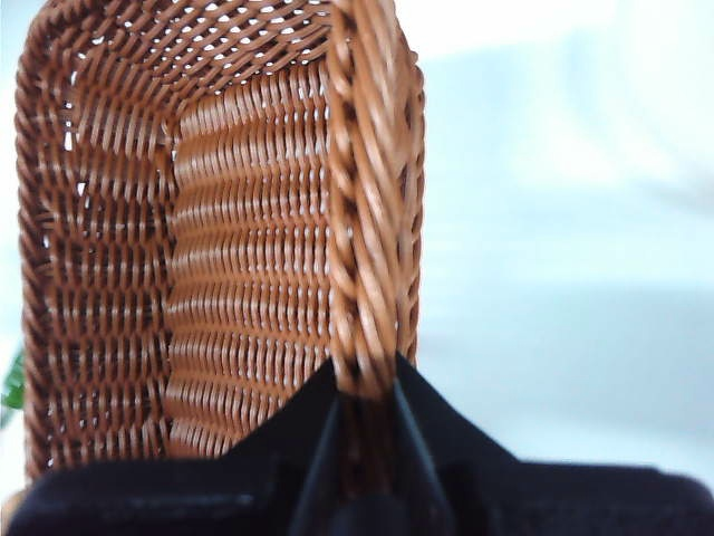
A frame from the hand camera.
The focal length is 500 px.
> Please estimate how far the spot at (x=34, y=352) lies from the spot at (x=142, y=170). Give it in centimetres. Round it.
10 centimetres
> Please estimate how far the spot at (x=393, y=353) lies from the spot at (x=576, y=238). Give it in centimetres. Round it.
18 centimetres
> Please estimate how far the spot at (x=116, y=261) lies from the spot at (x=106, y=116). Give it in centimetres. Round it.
7 centimetres
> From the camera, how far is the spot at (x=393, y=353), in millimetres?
116 millimetres
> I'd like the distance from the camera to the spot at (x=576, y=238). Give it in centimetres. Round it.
26 centimetres
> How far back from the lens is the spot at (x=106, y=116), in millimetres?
241 millimetres
